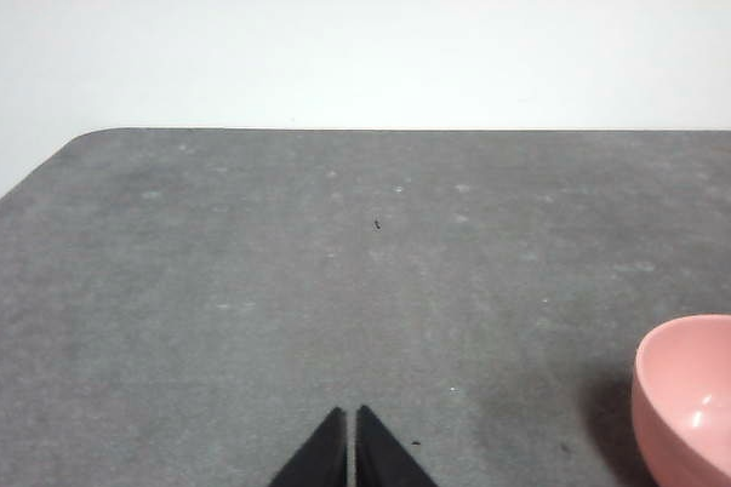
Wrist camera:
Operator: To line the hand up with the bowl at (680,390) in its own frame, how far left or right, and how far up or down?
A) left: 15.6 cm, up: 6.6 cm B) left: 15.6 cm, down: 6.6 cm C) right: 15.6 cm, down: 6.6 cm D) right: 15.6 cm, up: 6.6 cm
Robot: C
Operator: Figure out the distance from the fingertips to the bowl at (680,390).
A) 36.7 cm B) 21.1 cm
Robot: B
